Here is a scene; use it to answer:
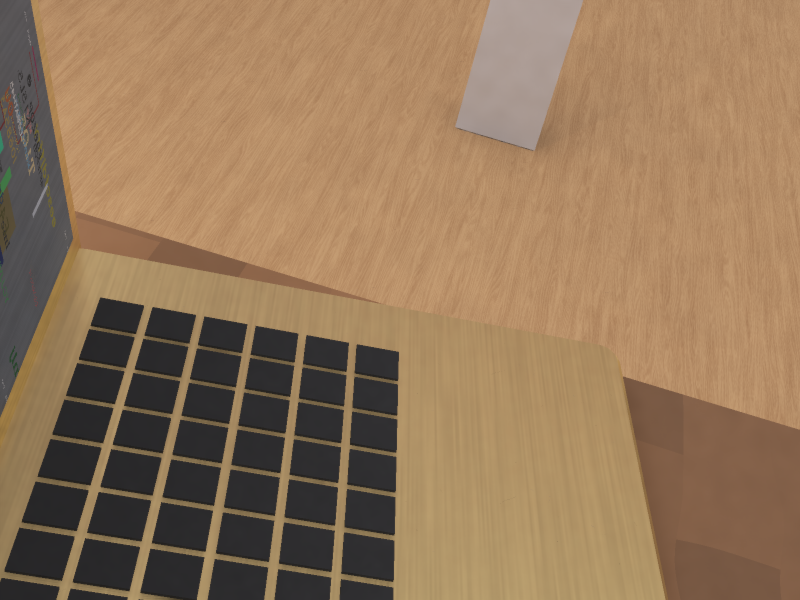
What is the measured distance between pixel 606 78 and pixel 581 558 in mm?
2144

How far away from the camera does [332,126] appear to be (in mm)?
2064

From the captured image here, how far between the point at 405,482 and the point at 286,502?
0.043 metres

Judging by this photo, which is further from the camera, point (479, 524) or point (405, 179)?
point (405, 179)

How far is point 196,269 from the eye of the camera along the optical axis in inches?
19.92

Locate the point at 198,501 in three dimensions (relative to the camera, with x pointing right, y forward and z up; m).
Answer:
(-0.062, 0.389, -0.062)

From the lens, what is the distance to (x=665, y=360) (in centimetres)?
173.9

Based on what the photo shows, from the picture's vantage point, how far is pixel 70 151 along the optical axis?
183.2cm

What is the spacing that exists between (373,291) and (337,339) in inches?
49.15

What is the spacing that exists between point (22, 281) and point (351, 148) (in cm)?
162.8

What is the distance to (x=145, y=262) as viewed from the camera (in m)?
0.482

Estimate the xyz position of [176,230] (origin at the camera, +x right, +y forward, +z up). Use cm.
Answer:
(-30.7, 173.1, 9.5)

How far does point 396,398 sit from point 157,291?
3.90 inches

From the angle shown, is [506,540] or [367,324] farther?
[367,324]

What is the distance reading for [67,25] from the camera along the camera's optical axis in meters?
2.143

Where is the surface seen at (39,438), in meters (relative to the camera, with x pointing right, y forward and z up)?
(-0.113, 0.397, -0.044)

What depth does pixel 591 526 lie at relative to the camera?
42.0 cm

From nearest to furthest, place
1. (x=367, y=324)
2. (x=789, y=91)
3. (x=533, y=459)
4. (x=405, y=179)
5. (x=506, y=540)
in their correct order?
(x=506, y=540) < (x=533, y=459) < (x=367, y=324) < (x=405, y=179) < (x=789, y=91)

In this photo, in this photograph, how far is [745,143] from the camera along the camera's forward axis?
7.745 feet

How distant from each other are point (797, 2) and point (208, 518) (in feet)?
9.799

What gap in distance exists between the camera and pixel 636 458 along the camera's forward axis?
45.3 cm

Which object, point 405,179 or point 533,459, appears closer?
point 533,459

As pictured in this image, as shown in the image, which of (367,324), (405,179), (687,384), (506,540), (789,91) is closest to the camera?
(506,540)
